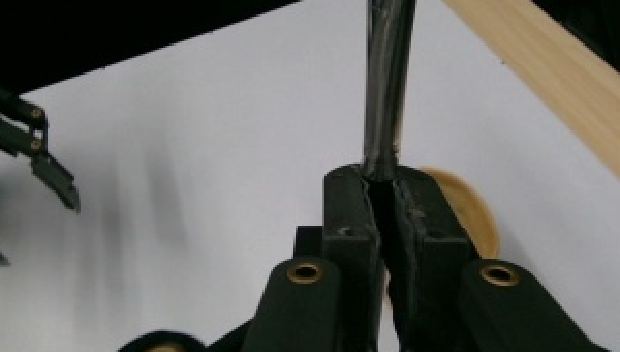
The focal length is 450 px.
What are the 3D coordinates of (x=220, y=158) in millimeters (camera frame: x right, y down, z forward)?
(-80, -16, 409)

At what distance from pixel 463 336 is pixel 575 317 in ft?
0.854

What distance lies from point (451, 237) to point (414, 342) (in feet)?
0.065

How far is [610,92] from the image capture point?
40.0 cm

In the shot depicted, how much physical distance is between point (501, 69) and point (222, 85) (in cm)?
27.4

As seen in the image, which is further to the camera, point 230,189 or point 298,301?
point 230,189

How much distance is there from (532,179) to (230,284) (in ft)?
0.796

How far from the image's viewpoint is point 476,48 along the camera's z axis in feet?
1.414

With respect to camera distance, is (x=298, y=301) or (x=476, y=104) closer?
(x=298, y=301)

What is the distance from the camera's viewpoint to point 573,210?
31.8cm

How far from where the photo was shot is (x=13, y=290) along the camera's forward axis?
1.200 feet

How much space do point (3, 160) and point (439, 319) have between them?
49.9 centimetres

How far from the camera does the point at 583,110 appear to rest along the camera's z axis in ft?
1.292

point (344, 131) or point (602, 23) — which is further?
point (602, 23)

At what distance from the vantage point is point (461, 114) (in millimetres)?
387

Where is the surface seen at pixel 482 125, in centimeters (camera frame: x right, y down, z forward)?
(14.8, -4.3, 37.6)

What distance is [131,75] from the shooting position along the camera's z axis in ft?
1.636

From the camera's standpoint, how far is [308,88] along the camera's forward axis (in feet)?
1.448

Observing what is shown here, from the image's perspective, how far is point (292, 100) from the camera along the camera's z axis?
435 millimetres

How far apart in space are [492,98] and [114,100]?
14.88 inches

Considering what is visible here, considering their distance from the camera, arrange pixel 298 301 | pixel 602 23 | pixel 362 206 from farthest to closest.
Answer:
1. pixel 602 23
2. pixel 362 206
3. pixel 298 301

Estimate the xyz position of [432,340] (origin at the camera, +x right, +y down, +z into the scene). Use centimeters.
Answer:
(2.1, 2.8, 7.7)

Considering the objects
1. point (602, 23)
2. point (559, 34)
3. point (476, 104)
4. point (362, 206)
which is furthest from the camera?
point (602, 23)
